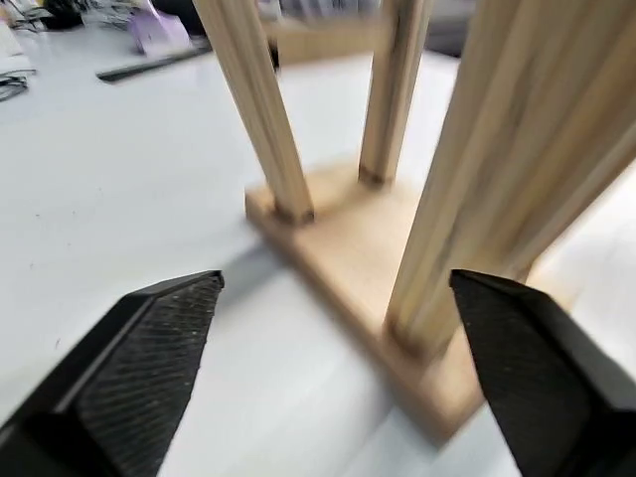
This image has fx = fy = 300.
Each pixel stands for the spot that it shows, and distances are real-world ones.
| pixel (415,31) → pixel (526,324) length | 231 millimetres |
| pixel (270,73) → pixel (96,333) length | 176 millimetres |
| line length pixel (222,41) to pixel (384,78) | 128 millimetres |
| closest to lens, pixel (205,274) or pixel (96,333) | Pixel (96,333) |
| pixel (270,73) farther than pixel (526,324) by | 118 millimetres |
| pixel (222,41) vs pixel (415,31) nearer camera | Pixel (222,41) |
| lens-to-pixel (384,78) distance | 240 millimetres |
